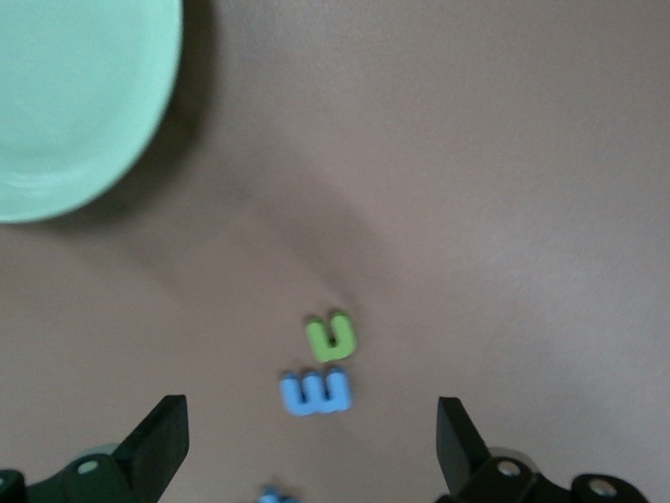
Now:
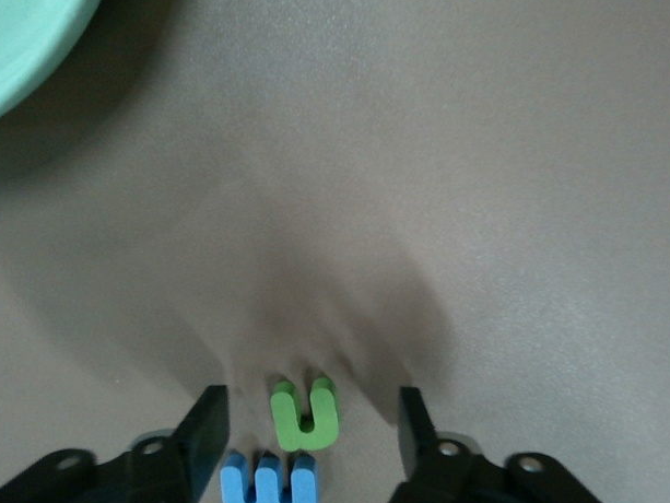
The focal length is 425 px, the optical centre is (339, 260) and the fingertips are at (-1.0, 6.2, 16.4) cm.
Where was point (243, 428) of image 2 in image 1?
[292, 353]
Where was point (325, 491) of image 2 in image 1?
[353, 388]
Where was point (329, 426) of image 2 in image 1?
[348, 340]
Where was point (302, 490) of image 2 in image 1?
[336, 387]
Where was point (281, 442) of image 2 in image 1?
[317, 357]
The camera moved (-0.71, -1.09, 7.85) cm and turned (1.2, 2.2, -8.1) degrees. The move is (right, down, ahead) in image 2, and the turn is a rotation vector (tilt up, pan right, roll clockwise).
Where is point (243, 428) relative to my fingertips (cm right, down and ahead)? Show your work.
In image 1: (292, 353)
Lens distortion: small
Without the rotation = (292, 353) rotated by (-1.2, -2.2, 8.1) degrees = (262, 354)
Parallax in y = 354 − 428 = -74 px
Pixels from centre = 354 − 260 = 94 px
Depth = (focal length × move down − pixels from centre × move ahead) ÷ parallax = (425 × (-1.09) − 94 × 7.85) ÷ (-74) = (-463.25 − 737.9) ÷ (-74) = -1201.15 ÷ (-74) = 16.2 cm
Right of the camera = (x − centre x) × depth ÷ focal length = (243 − 339) × 16.2 ÷ 425 = -3.7 cm
Down from the camera = (y − centre y) × depth ÷ focal length = (428 − 260) × 16.2 ÷ 425 = 6.4 cm
From the fingertips = (right, down, depth) − fingertips = (-3.7, 6.4, 16.2) − (-1.0, 6.2, 16.4) = (-2.7, 0.2, -0.2) cm
Between the fingers? maybe
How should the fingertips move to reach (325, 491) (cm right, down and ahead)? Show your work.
In image 1: (353, 388)
Lens distortion: small
Without the rotation = (353, 388) rotated by (-1.2, -2.2, 8.1) degrees = (318, 397)
Parallax in y = 397 − 491 = -94 px
Pixels from centre = 397 − 260 = 137 px
Depth = (focal length × move down − pixels from centre × move ahead) ÷ parallax = (425 × (-1.09) − 137 × 7.85) ÷ (-94) = (-463.25 − 1075.45) ÷ (-94) = -1538.7 ÷ (-94) = 16.4 cm
Right of the camera = (x − centre x) × depth ÷ focal length = (325 − 339) × 16.4 ÷ 425 = -0.5 cm
Down from the camera = (y − centre y) × depth ÷ focal length = (491 − 260) × 16.4 ÷ 425 = 8.9 cm
From the fingertips = (right, down, depth) − fingertips = (-0.5, 8.9, 16.4) − (-1.0, 6.2, 16.4) = (0.5, 2.7, 0.0) cm
Between the fingers? no
